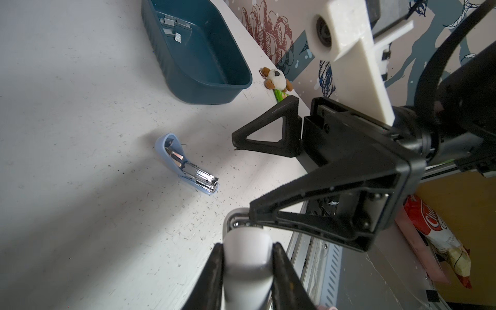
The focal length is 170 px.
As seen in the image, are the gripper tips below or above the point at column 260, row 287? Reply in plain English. The gripper tips appear above the point at column 260, row 287 in the image.
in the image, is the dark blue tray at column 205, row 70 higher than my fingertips Yes.
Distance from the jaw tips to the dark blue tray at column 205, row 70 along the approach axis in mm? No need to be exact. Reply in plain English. Looks like 353 millimeters.
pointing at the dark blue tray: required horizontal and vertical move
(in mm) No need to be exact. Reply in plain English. 84 millimeters left and 64 millimeters up, roughly.
